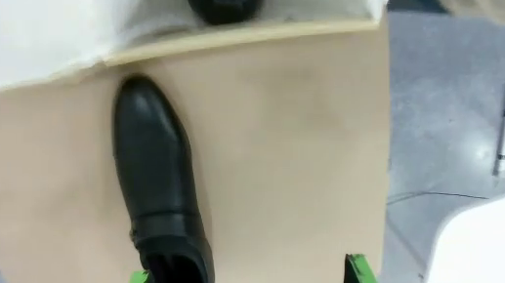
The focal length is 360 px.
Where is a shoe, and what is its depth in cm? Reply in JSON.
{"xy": [151, 146], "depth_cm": 34.5}
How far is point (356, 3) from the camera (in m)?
0.257
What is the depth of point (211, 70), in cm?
37.0
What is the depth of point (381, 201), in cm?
44.8
